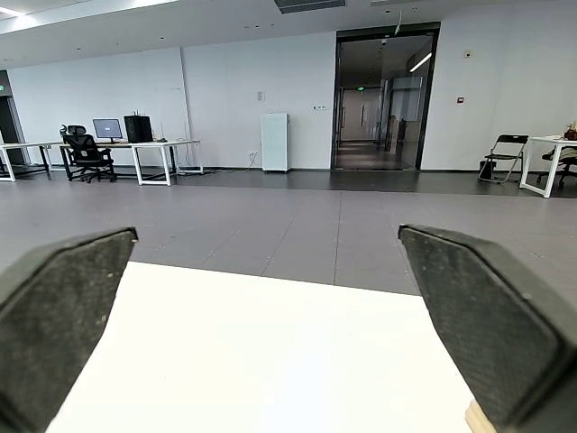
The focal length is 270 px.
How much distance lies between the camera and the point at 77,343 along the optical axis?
69 mm

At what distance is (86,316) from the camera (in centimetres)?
7.2

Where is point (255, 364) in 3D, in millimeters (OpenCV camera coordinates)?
(-34, 165, 325)

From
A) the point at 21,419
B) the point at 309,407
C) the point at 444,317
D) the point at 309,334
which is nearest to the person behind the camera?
the point at 21,419

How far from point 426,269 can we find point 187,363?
13.00 inches

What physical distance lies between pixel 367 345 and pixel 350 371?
0.165ft

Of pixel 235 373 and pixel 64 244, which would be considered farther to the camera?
pixel 235 373

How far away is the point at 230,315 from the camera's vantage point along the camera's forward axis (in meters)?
0.412

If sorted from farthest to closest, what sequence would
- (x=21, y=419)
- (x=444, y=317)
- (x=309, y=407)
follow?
(x=309, y=407)
(x=444, y=317)
(x=21, y=419)

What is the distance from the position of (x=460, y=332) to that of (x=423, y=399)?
10.80 inches

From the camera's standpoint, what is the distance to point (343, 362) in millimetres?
326

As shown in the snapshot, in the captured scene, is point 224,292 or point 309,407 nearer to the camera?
point 309,407

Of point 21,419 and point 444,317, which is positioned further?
point 444,317

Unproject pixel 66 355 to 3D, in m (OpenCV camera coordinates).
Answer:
(-0.052, 0.031, 0.065)

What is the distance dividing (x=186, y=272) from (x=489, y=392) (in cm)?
53.3

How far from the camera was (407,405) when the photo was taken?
272mm

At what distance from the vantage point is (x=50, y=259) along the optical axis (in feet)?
0.204

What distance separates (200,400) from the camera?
0.928 feet

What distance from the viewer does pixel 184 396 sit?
0.939ft

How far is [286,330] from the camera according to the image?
1.248ft

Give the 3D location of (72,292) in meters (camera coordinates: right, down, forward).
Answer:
(-0.052, 0.017, 0.068)

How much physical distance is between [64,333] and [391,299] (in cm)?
44.8

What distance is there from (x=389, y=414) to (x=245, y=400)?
14.2cm
